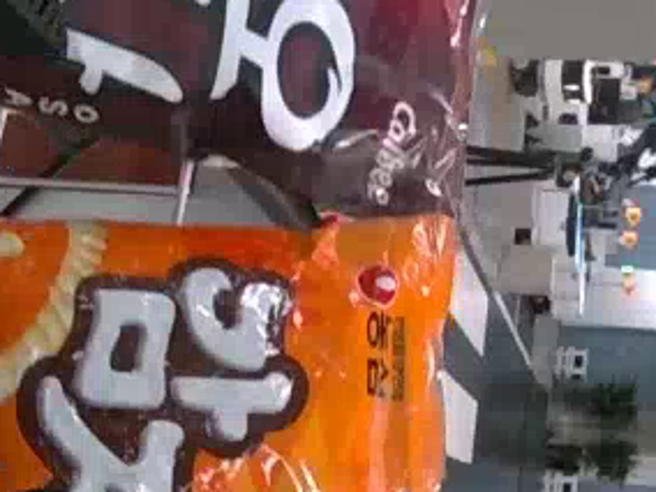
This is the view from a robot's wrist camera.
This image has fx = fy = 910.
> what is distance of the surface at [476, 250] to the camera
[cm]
Estimated at 610.6 centimetres.
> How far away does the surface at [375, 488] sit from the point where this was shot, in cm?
25.3 centimetres, roughly.
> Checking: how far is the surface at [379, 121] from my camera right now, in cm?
Its depth is about 30.0 centimetres.
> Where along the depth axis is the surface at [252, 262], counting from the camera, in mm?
I'd estimate 263 millimetres.
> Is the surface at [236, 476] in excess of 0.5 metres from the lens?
No
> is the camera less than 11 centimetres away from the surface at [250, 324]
No
